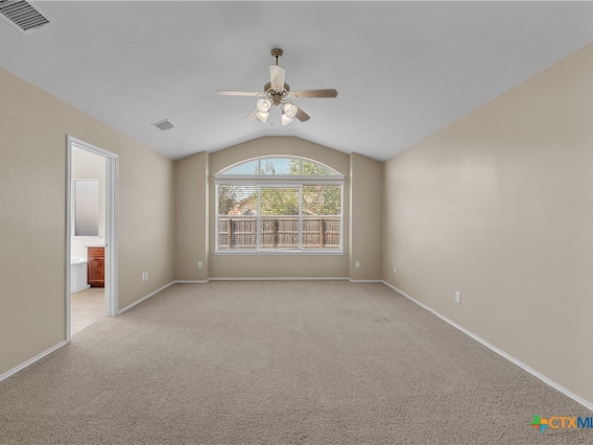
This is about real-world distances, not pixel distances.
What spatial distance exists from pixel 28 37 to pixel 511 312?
4.38 metres

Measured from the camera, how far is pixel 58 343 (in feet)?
9.58

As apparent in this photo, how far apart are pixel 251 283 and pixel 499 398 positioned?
4399mm

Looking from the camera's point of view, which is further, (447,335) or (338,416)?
(447,335)

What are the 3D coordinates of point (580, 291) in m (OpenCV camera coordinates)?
(1.94, 0.48, 2.21)

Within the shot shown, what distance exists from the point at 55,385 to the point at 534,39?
4.18 metres

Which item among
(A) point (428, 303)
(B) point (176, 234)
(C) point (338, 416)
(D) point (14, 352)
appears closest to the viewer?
(C) point (338, 416)

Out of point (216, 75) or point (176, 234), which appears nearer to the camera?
point (216, 75)

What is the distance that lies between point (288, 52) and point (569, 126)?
231cm

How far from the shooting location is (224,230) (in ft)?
21.1

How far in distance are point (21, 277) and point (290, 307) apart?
2.98m

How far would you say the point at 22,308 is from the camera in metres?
2.52

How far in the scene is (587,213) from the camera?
2168mm

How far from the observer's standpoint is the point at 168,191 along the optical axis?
18.7 ft

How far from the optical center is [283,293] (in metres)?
5.23

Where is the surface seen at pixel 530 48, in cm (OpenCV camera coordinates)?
(168, -125, 231)

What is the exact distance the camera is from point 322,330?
11.4ft

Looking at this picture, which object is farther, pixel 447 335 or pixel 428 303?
pixel 428 303

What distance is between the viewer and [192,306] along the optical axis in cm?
438

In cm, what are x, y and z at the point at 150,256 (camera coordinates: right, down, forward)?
(-237, 55, 498)

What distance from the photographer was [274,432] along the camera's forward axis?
1791mm

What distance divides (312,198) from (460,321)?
3.66 m

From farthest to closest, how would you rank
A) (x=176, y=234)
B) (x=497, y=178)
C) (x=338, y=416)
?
(x=176, y=234)
(x=497, y=178)
(x=338, y=416)
